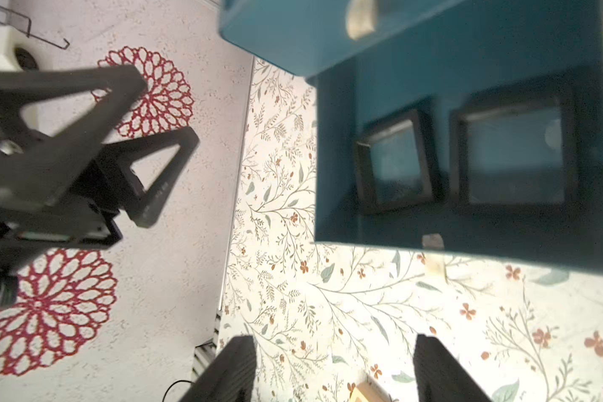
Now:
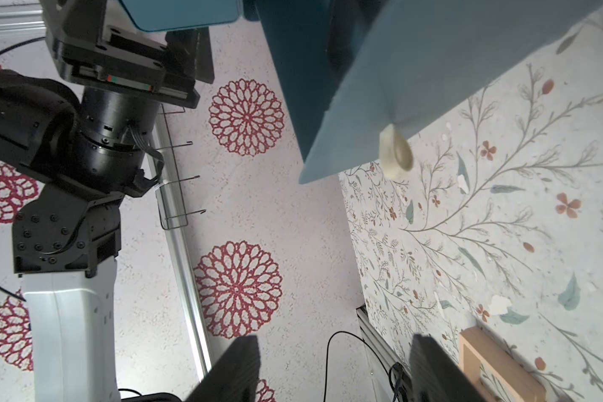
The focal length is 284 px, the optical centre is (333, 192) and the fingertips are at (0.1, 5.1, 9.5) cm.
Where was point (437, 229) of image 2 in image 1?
[354, 296]
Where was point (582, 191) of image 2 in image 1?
[479, 306]
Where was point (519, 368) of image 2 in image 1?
out of view
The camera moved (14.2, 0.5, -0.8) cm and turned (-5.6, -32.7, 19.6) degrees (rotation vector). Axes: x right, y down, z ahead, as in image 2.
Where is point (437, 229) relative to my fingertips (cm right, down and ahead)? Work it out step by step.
In image 1: (354, 296)
Lens distortion: small
With the camera's turn undone = (354, 296) rotated by (5.6, 32.7, -19.6) degrees = (581, 241)
Disparity in x = 581 − 437 = 144 px
Pixels from centre = 581 − 333 = 248 px
Depth = (focal length × move right − pixels from centre × move ahead) ÷ disparity = (284 × 14.2 − 248 × (-0.8)) ÷ 144 = (4032.8 − (-198.4)) ÷ 144 = 4231.2 ÷ 144 = 29.4 cm
Right of the camera ≈ 10.8 cm
Down from the camera ≈ 3.6 cm
Offset = (right, down, depth) − fingertips = (10.8, 3.6, 29.4) − (0.1, 5.1, 9.5) = (10.7, -1.5, 19.9) cm
Would the fingertips close on that exact spot? no
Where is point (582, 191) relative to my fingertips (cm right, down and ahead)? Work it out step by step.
In image 1: (479, 306)
Lens distortion: small
With the camera's turn undone = (479, 306) rotated by (5.6, 32.7, -19.6) degrees = (871, 214)
Disparity in x = 871 − 582 = 289 px
Pixels from centre = 871 − 333 = 538 px
Depth = (focal length × move right − pixels from centre × move ahead) ÷ disparity = (284 × 14.2 − 538 × (-0.8)) ÷ 289 = (4032.8 − (-430.4)) ÷ 289 = 4463.2 ÷ 289 = 15.4 cm
Right of the camera = (x − centre x) × depth ÷ focal length = (582 − 333) × 15.4 ÷ 284 = 13.5 cm
Down from the camera = (y − centre y) × depth ÷ focal length = (191 − 192) × 15.4 ÷ 284 = -0.1 cm
Offset = (right, down, depth) − fingertips = (13.5, -0.1, 15.4) − (0.1, 5.1, 9.5) = (13.4, -5.2, 5.9) cm
Would the fingertips close on that exact spot? no
